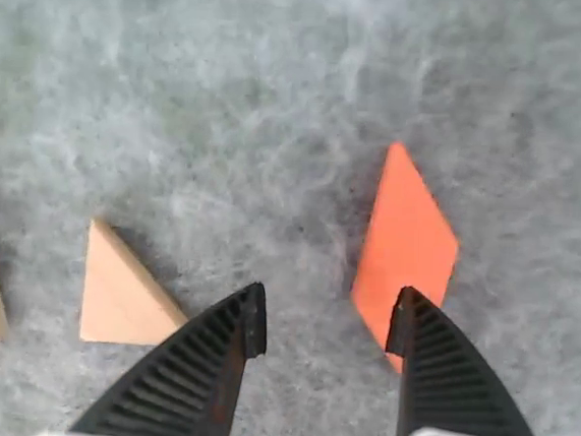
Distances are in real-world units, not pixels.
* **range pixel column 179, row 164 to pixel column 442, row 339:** 87mm
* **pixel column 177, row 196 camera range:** 138mm
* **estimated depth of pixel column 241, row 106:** 134mm
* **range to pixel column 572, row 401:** 156mm
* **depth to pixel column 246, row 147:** 136mm
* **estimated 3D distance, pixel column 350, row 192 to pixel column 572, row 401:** 109mm
